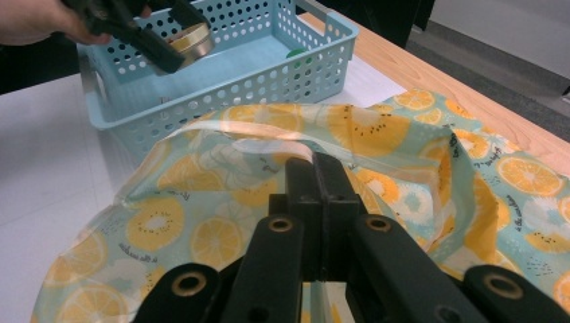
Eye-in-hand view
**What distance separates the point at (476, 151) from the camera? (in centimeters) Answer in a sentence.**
Relative to the camera, the point at (476, 151) sits at a depth of 30.4 centimeters.

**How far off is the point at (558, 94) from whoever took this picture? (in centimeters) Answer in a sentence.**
Measured from the camera, the point at (558, 94) is 129.9 centimeters away.

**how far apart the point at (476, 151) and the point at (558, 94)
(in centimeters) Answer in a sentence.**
The distance separating the point at (476, 151) and the point at (558, 94) is roughly 145.5 centimeters.

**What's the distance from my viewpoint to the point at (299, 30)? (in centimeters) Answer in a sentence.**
The point at (299, 30) lies at roughly 43.1 centimeters from the camera.

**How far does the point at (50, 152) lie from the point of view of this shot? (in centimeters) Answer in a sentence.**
The camera depth at the point at (50, 152) is 35.4 centimeters.

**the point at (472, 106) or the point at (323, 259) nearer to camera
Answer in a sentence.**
Between the point at (472, 106) and the point at (323, 259), the one closer to the camera is the point at (323, 259).

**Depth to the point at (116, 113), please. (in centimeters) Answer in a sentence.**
The distance from the camera to the point at (116, 113) is 33.8 centimeters.

